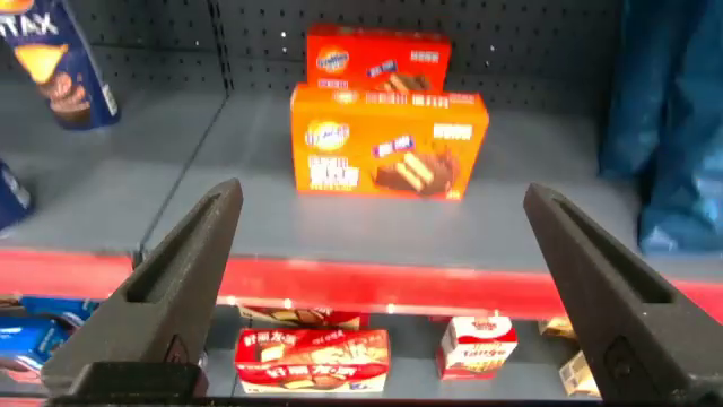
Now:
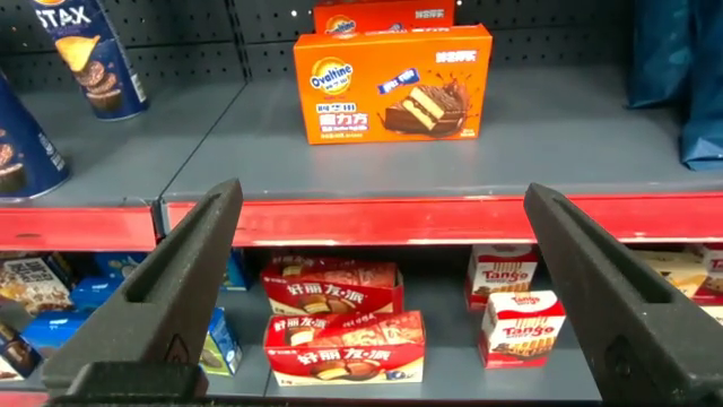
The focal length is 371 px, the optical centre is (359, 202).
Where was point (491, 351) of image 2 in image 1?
[448, 367]
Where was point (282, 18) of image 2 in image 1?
[271, 37]
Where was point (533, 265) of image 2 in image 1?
hidden
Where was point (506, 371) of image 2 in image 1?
[459, 382]
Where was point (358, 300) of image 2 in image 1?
[327, 312]
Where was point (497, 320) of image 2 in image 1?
[457, 344]
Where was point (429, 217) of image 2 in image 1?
[412, 286]
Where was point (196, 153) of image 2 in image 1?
[177, 189]
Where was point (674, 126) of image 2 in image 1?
[637, 203]
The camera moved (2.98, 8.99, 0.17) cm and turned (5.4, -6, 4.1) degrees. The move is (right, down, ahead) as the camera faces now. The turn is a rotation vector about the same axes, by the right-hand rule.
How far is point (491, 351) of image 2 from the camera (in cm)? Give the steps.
Match in image 1: (448, 367)
Lens distortion: small
Corrected for the turn = (448, 367) rotated by (-5.4, 6, -4.1) degrees = (510, 409)
Disparity in y = 409 − 351 = 58 px
Pixels from centre = 409 − 202 = 207 px
Depth = (focal length × move down − pixels from centre × move ahead) ÷ disparity = (371 × 8.99 − 207 × 0.17) ÷ 58 = (3335.29 − 35.19) ÷ 58 = 3300.1 ÷ 58 = 56.9 cm
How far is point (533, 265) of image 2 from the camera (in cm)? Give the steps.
Match in image 1: hidden, so can't triangulate
Estimated depth ≈ 60.5 cm
